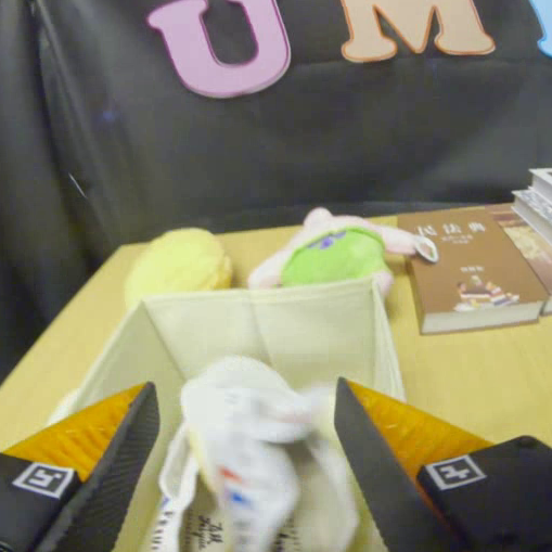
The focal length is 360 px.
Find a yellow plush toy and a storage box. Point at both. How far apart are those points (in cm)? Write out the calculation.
Yellow plush toy: at (181, 264), depth ≈ 50.8 cm
Storage box: at (311, 329), depth ≈ 26.3 cm
Offset across the image ≈ 15.3 cm
Depth offset = 50.8 - 26.3 = 24.5 cm
Total distance = √(offset across the image² + depth offset²) = √(15.3² + 24.5²) = 28.9 cm
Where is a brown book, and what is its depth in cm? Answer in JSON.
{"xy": [480, 291], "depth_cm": 34.9}
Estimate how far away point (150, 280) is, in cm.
49.2
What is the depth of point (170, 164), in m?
0.747
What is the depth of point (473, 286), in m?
0.359
